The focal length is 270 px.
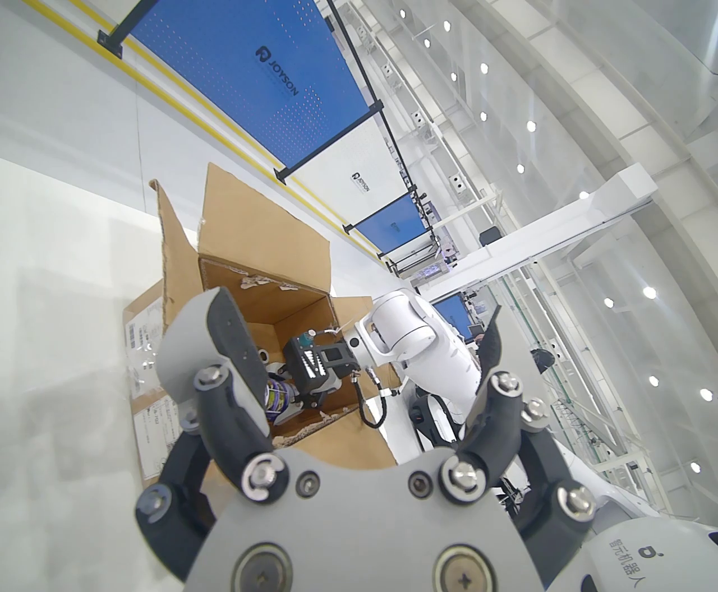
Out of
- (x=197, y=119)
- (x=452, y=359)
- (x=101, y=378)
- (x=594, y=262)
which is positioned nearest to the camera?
(x=101, y=378)

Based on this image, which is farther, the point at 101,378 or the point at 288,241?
the point at 288,241

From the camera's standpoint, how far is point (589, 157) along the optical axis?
549.3 centimetres

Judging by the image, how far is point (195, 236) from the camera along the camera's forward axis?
526mm

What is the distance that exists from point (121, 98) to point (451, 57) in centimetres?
853.7

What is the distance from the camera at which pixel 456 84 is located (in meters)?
7.207

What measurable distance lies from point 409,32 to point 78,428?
10439mm

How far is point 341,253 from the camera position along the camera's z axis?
3.341 meters

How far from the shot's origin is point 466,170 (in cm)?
712.0

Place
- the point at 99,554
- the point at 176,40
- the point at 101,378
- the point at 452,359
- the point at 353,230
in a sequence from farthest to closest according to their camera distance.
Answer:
the point at 353,230, the point at 176,40, the point at 452,359, the point at 101,378, the point at 99,554

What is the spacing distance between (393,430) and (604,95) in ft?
24.223

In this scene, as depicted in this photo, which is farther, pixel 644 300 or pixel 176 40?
pixel 644 300

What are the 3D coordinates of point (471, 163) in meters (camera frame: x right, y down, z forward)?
(2.852, -3.574, 7.151)

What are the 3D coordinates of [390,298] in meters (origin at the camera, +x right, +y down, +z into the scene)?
(0.041, 0.004, 0.439)

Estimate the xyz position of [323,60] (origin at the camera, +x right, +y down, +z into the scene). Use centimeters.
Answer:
(-29.5, -162.2, 177.3)

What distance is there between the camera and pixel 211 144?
1.799 metres

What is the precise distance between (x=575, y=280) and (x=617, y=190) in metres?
2.737

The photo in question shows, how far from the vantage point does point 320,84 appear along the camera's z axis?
1909mm

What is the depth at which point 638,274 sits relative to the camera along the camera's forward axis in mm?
5525

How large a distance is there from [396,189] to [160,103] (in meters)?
2.382

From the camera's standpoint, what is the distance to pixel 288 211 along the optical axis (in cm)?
249.9

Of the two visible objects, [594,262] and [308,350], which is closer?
[308,350]

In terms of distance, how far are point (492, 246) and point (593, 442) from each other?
226.44 inches
